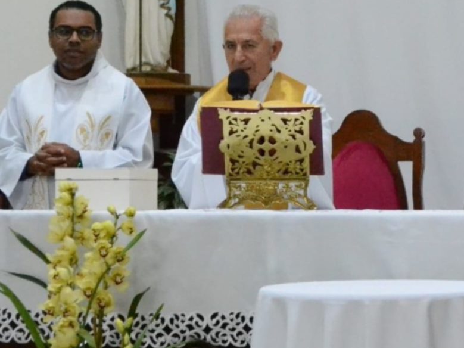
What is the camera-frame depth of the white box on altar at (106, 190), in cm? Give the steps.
Edge pixels: (56, 190), (158, 190)
Actual span parallel to the image plane ≈ 25.5 cm
Span in the image = 158 - 56 = 102 px
Focal length ≈ 2470 px
Depth = focal length × actual span / span in the image = 2470 × 25.5 / 102 = 617.5 cm
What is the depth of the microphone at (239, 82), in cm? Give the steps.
Edge pixels: (238, 68), (238, 100)
Actual span parallel to the image plane ≈ 8.8 cm
Span in the image = 100 - 68 = 32 px
Depth = focal length × actual span / span in the image = 2470 × 8.8 / 32 = 679.2 cm
